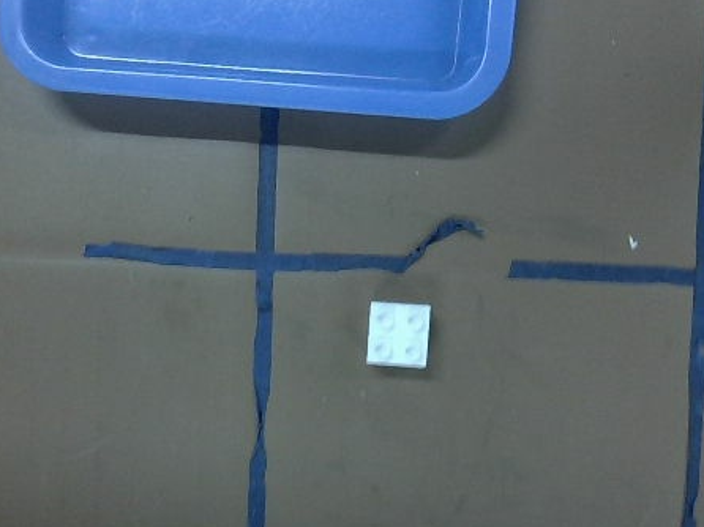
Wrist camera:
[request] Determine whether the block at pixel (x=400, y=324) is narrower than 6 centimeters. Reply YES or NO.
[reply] YES.
